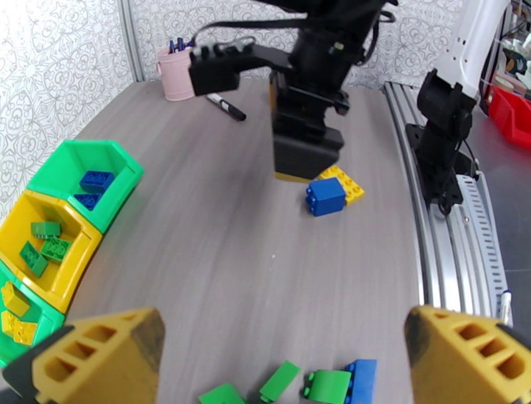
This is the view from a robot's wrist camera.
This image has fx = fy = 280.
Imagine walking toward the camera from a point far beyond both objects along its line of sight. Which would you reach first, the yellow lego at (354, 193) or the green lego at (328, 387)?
the yellow lego
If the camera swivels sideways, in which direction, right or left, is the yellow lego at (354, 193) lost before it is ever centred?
left
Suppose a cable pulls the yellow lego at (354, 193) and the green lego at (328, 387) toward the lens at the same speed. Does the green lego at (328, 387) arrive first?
yes
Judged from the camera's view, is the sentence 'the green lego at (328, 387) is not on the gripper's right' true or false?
false
